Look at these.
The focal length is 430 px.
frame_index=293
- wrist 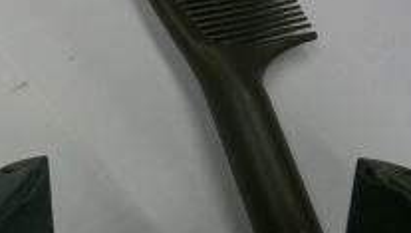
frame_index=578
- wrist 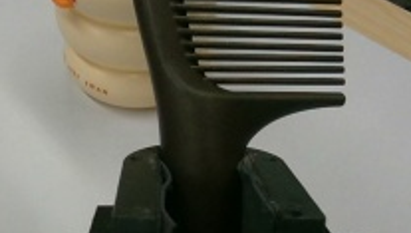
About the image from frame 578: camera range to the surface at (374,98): 318 millimetres
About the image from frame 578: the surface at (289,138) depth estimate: 287 millimetres
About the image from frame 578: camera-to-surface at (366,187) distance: 265 millimetres
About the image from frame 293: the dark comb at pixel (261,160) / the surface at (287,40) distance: 45 millimetres
